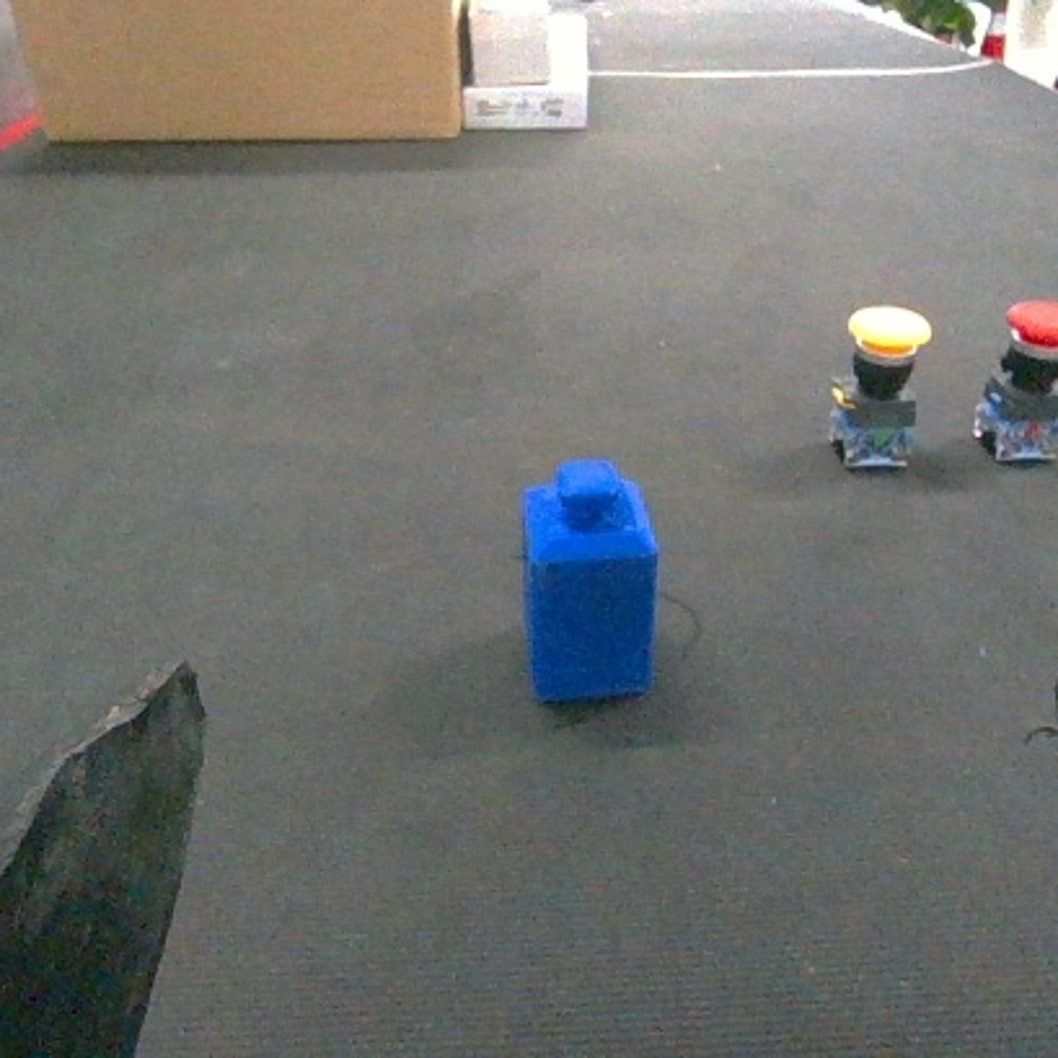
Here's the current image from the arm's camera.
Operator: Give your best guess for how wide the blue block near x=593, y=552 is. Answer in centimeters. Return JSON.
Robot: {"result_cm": 4.6}
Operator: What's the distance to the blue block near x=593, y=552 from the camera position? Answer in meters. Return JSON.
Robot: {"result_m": 0.370}
